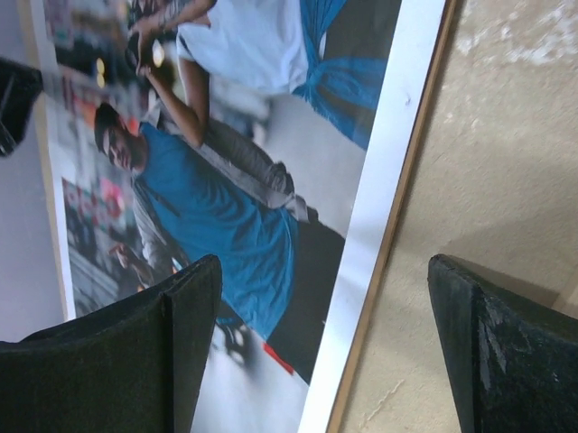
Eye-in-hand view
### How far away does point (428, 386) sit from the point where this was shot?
It's about 161 millimetres away.

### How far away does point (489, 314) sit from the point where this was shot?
It's about 90 millimetres away.

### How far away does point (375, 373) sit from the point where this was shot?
It's about 178 millimetres away.

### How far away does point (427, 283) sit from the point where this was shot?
It's about 150 millimetres away.

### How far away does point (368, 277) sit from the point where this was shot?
It's about 167 millimetres away.

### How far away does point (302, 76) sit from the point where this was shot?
It's about 163 millimetres away.

